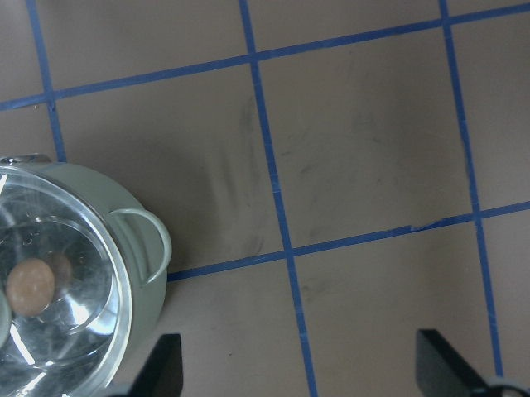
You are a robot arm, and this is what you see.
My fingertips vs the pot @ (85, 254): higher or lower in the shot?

lower

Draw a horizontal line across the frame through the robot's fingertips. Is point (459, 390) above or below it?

below

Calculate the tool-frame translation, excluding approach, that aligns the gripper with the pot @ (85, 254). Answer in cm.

left: 20.8 and down: 2.5

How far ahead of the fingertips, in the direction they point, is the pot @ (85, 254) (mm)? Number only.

251

